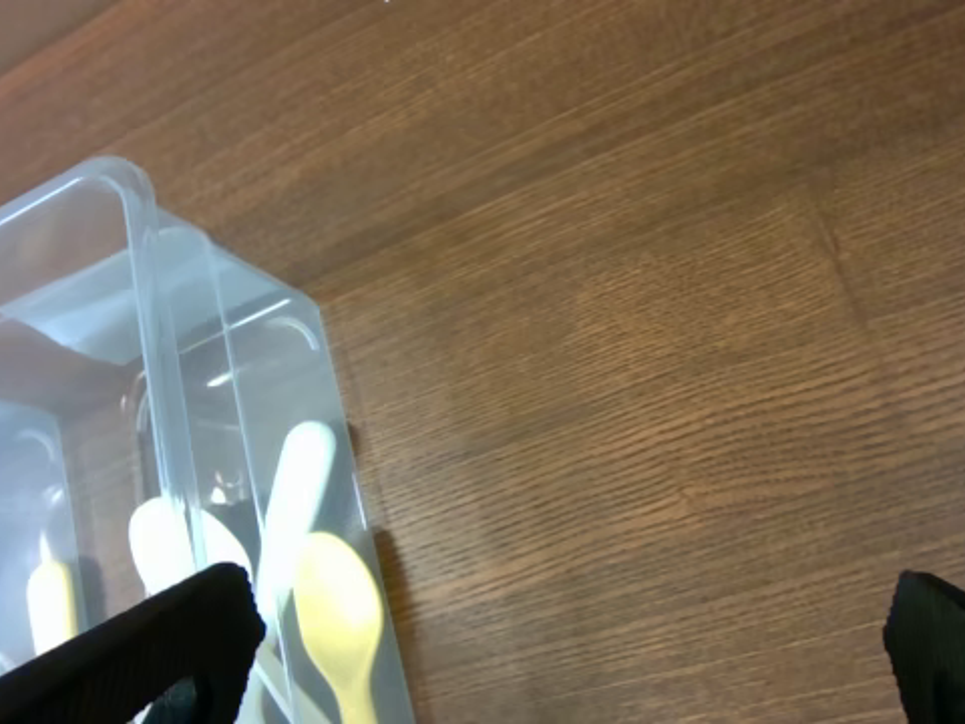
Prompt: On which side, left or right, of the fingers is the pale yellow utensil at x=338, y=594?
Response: left

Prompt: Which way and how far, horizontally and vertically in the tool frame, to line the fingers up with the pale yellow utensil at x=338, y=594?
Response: left: 85 millimetres, down: 103 millimetres

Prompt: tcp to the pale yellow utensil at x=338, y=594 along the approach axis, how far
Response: 106 millimetres

